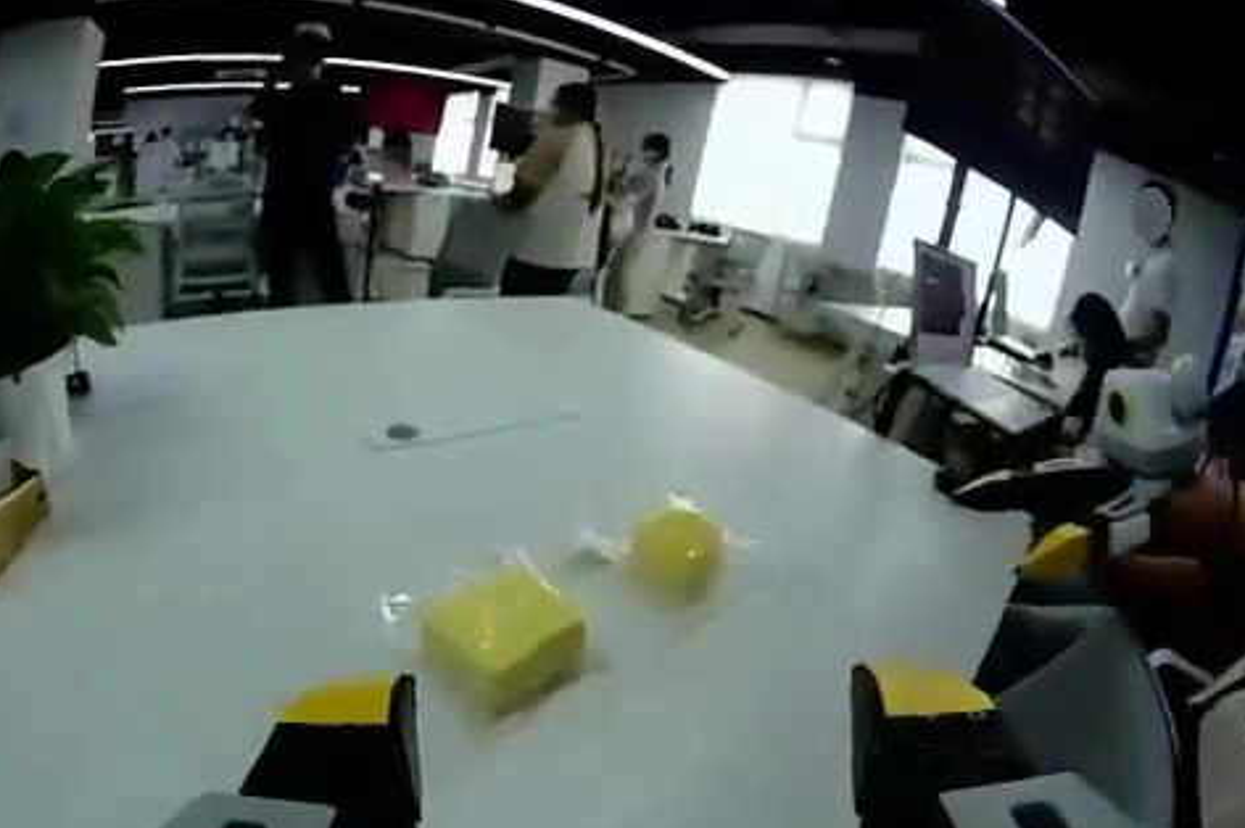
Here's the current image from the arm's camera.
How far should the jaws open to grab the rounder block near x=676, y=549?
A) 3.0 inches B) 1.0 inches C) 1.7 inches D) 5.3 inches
A) 3.0 inches
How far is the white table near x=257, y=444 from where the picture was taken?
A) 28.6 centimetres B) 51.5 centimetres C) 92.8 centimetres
B) 51.5 centimetres
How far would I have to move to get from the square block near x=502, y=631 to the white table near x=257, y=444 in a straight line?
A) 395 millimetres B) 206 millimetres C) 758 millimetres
A) 395 millimetres
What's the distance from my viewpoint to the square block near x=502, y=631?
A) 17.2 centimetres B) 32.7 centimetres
B) 32.7 centimetres
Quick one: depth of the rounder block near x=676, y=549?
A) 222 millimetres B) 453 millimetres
B) 453 millimetres
